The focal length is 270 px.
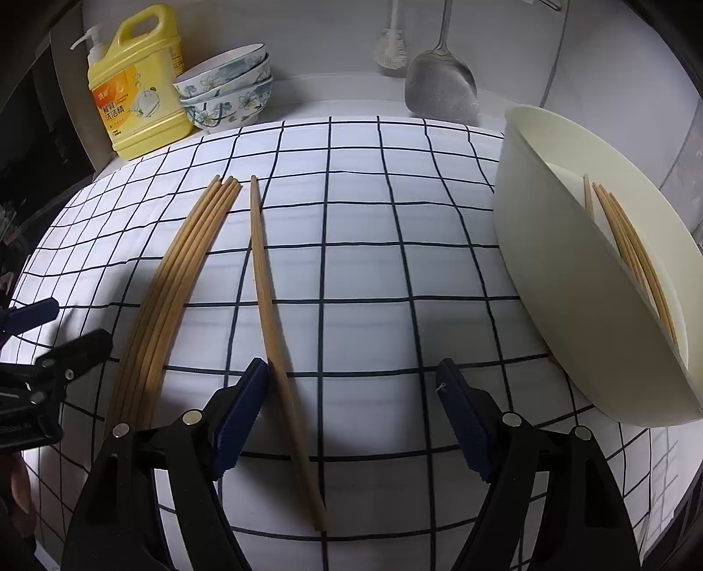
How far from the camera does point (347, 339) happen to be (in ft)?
0.43

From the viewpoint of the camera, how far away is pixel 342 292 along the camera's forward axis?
14.4 centimetres

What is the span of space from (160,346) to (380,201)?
16.9cm

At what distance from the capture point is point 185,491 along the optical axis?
42mm

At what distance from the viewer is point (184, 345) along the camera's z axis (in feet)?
0.41

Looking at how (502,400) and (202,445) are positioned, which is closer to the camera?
(202,445)

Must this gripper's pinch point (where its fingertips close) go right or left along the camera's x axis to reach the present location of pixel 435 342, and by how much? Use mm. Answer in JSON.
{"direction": "right", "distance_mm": 40}

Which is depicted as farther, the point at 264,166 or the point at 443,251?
the point at 264,166

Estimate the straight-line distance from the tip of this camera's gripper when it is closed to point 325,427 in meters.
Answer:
0.03

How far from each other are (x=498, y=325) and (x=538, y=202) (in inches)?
2.78

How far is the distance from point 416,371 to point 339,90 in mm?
374

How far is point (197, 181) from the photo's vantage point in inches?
7.91

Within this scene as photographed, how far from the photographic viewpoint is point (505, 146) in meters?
0.13

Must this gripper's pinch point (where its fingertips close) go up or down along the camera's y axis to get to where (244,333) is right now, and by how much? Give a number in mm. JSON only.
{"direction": "up", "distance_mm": 19}

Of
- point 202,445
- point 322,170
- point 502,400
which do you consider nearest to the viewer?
point 202,445

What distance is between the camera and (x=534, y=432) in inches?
2.42

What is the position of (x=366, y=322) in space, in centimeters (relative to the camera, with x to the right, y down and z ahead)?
(0.7, 1.2, 13.5)

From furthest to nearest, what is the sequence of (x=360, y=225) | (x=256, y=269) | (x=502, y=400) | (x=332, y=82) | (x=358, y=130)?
(x=332, y=82) → (x=358, y=130) → (x=360, y=225) → (x=256, y=269) → (x=502, y=400)

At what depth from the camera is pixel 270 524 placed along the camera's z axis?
0.272 feet

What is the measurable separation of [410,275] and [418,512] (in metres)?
0.12

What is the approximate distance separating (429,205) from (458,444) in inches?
6.09

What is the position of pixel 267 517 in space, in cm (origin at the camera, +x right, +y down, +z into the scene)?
(-3.7, 9.5, 8.4)

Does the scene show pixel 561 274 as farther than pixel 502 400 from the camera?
No

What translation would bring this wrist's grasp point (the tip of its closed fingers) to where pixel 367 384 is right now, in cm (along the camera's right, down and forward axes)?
(0.6, 0.2, -1.0)

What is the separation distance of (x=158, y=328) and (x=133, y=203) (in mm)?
170

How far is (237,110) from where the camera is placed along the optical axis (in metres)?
0.22

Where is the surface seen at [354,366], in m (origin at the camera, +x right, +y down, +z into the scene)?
(0.001, 0.031, 0.123)
